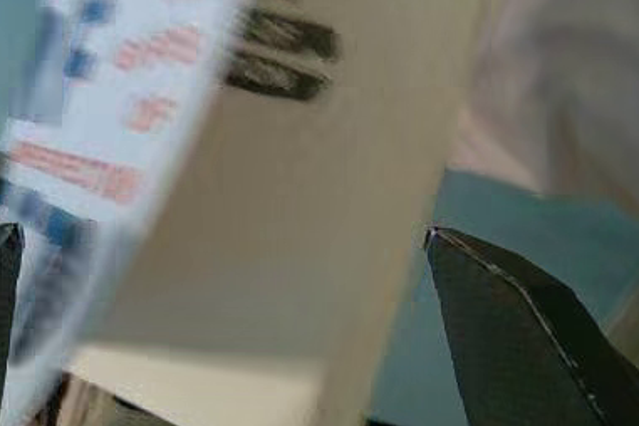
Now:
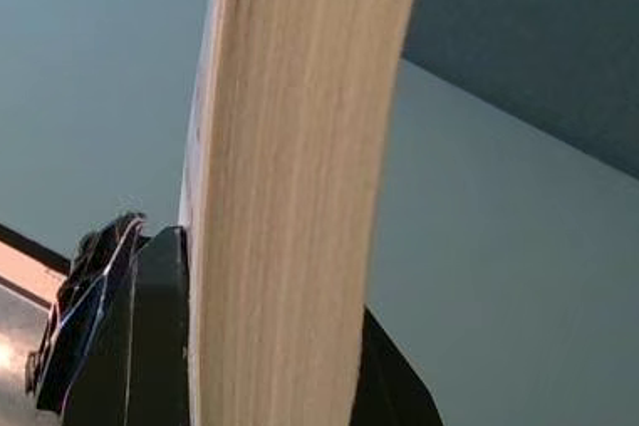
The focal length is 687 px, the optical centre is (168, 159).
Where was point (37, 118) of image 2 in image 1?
out of view
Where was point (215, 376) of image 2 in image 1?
moved
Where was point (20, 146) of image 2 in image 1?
out of view
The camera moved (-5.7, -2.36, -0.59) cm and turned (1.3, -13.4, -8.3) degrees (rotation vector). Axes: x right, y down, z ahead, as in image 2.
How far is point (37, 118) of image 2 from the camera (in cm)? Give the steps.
Same point in image 1: out of view, so can't triangulate
Depth ≈ 73.1 cm
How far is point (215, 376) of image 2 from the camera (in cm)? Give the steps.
Same point in image 1: it moved, so can't triangulate
Depth ≈ 6.0 cm
